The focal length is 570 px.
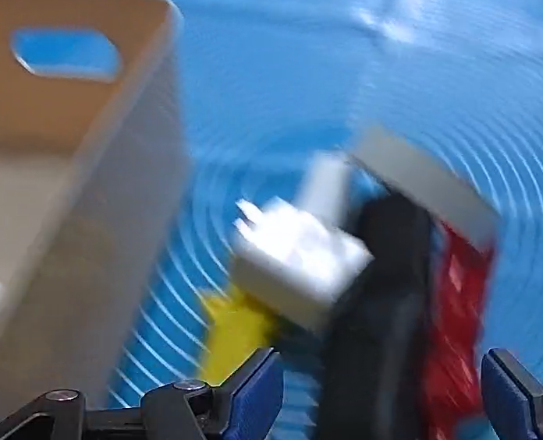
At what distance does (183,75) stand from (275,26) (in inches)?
3.61

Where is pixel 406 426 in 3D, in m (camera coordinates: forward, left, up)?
(0.224, -0.053, -0.085)

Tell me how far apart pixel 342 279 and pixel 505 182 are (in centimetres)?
14.9

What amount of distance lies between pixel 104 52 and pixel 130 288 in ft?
0.86

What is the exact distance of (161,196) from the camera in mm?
303

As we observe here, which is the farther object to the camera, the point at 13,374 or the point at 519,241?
the point at 519,241

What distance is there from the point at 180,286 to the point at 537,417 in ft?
0.79

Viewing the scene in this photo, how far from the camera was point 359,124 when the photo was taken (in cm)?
38.1

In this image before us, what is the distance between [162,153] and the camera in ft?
0.96

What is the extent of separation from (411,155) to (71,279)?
0.15m

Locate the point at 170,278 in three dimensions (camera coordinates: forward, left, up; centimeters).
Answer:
(31.4, 5.5, -3.1)

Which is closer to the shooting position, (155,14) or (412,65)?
(155,14)

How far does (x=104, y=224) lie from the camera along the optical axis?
239 millimetres

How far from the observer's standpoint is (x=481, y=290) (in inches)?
10.76

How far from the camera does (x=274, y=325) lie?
0.902 ft

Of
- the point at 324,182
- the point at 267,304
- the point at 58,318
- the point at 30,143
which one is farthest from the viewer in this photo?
the point at 30,143

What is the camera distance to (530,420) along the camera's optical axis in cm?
9.0

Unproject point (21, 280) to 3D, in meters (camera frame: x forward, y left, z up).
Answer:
(0.182, 0.084, -0.019)

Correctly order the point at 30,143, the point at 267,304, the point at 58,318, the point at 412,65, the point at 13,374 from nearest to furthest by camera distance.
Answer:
the point at 13,374 < the point at 58,318 < the point at 267,304 < the point at 30,143 < the point at 412,65

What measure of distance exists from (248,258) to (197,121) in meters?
0.17

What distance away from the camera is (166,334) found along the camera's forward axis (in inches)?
11.51

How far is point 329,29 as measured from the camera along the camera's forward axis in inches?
18.12

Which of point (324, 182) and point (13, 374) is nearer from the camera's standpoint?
point (13, 374)
